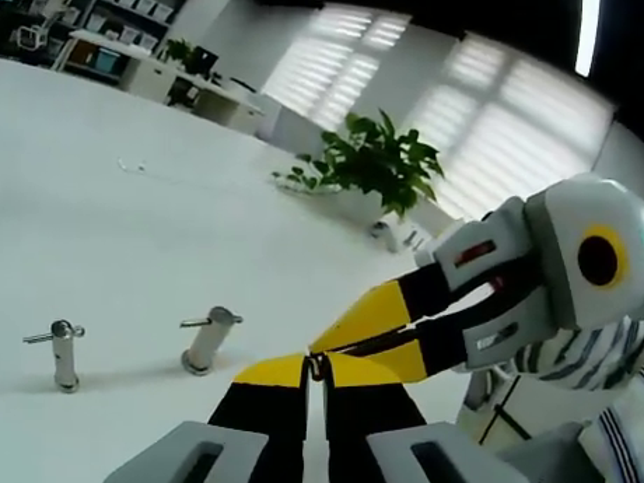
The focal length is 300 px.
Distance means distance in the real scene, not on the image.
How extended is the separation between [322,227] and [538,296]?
0.616 metres

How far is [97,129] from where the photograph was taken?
427 millimetres

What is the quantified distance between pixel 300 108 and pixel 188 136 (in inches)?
118.37

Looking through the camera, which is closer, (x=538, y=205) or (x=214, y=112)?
(x=538, y=205)

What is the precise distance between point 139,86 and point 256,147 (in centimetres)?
191.0

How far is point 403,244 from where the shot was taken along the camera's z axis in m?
1.143

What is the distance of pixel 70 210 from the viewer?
245 mm

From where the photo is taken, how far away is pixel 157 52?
136.25 inches

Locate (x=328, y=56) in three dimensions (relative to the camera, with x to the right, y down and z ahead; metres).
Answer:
(0.099, -2.324, 3.221)

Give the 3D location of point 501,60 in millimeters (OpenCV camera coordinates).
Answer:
(1734, -1671, 2036)

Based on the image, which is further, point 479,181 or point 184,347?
point 479,181

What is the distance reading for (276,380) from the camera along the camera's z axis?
90 millimetres

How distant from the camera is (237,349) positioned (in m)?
0.261

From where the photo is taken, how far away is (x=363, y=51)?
293.4cm

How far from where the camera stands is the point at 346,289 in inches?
20.26

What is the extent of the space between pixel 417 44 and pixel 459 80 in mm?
693

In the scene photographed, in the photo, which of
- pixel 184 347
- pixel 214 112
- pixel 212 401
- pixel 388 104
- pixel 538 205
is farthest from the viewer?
pixel 214 112

